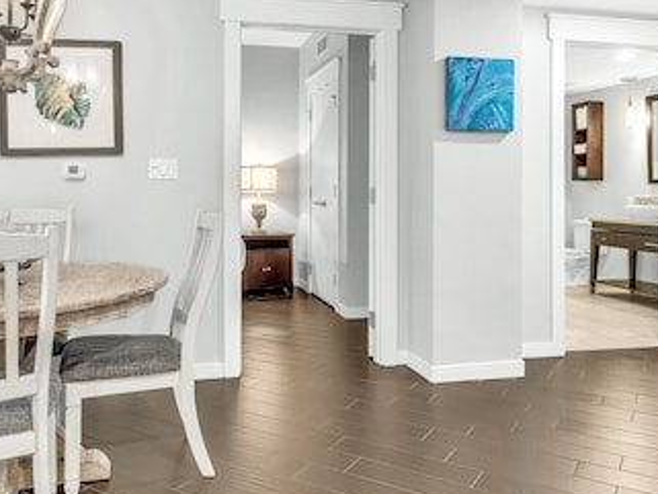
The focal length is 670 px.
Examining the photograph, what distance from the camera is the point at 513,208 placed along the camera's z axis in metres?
3.70

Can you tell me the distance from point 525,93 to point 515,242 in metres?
0.98

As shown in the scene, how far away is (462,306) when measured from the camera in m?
3.66

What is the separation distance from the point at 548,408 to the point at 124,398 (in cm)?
203

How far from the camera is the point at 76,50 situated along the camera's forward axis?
3328 millimetres

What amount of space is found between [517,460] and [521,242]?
157cm

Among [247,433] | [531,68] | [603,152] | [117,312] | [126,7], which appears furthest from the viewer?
[603,152]

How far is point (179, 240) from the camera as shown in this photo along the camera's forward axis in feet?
11.7

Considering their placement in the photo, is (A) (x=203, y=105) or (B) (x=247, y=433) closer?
(B) (x=247, y=433)

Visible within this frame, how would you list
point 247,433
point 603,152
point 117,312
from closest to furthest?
1. point 117,312
2. point 247,433
3. point 603,152

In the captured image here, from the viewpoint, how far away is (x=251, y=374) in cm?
373

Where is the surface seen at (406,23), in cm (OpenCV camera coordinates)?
(45, -131, 384)

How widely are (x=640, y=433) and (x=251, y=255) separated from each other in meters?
3.82

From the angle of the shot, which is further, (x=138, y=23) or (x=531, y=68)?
(x=531, y=68)

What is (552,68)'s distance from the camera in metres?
4.07

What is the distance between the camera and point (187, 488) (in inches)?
91.1

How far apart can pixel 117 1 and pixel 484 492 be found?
2869 mm

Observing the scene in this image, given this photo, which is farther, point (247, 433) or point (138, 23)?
point (138, 23)

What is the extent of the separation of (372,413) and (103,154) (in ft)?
6.16

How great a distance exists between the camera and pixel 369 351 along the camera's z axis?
418cm

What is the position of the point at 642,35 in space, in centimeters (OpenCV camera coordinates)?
(196, -133, 422)

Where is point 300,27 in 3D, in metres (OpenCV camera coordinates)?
(-0.17, -1.25, 3.70)

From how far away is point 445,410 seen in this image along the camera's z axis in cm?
317
